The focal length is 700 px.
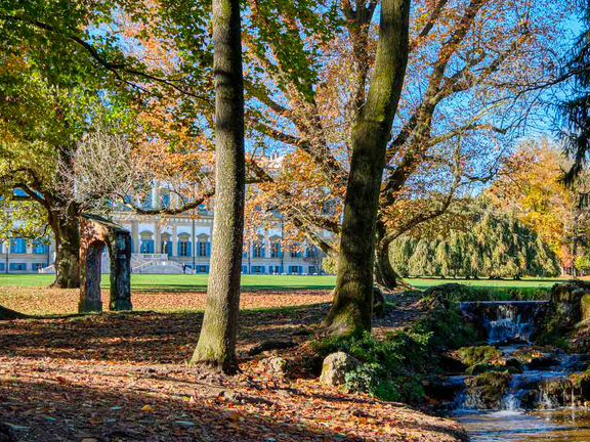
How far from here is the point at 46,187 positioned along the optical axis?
25.8 meters

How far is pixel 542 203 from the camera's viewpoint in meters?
33.7

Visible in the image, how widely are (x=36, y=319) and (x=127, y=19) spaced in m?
13.6

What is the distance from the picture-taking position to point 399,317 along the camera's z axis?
14.9 m

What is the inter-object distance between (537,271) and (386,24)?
3488cm

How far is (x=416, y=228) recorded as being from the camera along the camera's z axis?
959 inches

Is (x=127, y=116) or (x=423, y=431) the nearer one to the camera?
(x=423, y=431)

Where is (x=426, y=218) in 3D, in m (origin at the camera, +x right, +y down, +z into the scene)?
(4.33, -0.08, 22.81)

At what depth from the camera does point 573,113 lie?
16.4m

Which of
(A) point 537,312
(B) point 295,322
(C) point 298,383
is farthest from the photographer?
(A) point 537,312

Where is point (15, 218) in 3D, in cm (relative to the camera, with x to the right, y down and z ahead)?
(-1259, -12, 3174)

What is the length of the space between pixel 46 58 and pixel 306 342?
7.21 metres

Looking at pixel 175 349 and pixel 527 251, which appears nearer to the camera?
pixel 175 349

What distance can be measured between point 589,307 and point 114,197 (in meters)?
17.1

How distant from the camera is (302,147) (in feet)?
66.4

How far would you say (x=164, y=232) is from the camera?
7110 centimetres

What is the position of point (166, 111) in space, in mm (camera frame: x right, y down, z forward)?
(-2616, -2244, 14260)

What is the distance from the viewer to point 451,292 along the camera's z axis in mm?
19522

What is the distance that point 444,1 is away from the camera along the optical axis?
63.5 ft

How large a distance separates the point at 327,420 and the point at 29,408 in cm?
287

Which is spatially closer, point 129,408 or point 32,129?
point 129,408

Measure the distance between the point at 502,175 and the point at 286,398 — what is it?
15903mm

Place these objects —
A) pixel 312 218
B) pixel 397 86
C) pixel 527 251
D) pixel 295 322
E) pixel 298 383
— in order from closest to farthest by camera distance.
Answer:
pixel 298 383
pixel 397 86
pixel 295 322
pixel 312 218
pixel 527 251
